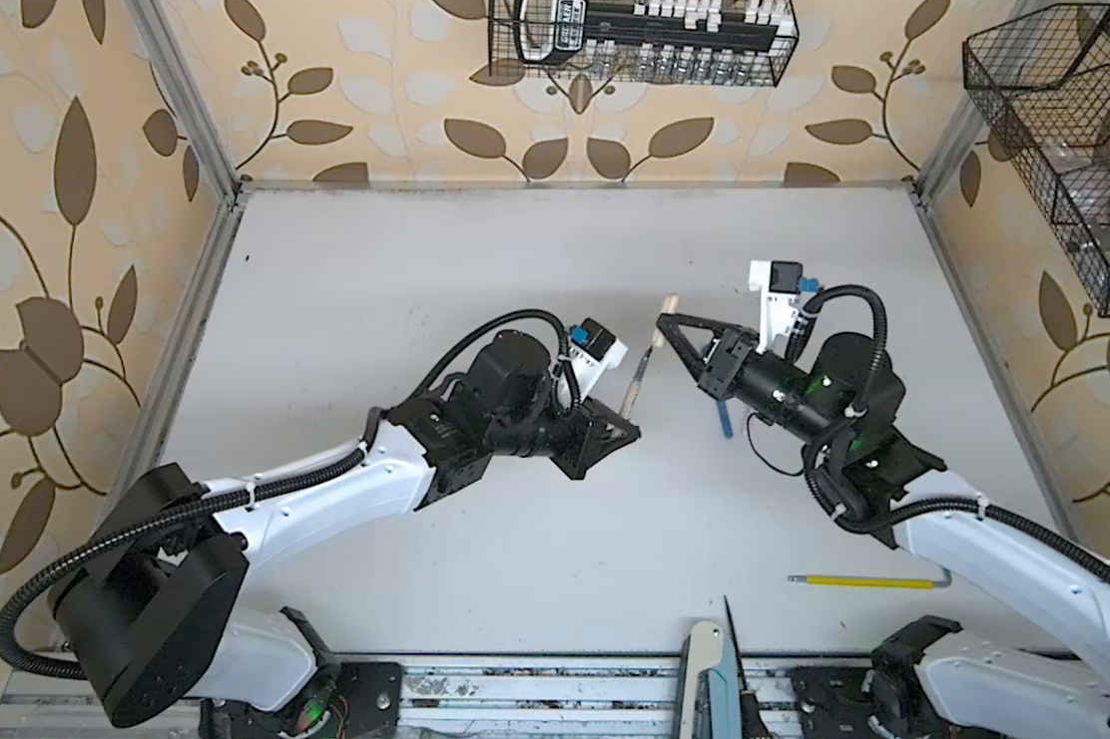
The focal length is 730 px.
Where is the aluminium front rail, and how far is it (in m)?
(288, 737), 0.669 m
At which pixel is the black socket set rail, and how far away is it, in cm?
(670, 34), 83.5 cm
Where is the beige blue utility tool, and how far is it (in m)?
(703, 666), 0.751 m
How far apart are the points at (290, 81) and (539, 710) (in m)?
0.896
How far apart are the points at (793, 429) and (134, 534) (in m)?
0.528
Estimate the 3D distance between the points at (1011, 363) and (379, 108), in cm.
101.0
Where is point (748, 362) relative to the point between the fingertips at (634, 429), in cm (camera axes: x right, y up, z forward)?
9.5, 8.4, -9.3
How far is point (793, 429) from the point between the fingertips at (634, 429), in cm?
17.6
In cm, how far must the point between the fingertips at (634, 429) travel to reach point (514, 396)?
19.6
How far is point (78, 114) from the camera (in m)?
0.880
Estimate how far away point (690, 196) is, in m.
1.214
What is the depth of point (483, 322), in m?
0.781
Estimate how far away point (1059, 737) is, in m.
0.518
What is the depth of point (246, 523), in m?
0.462
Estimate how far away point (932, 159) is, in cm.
119.7
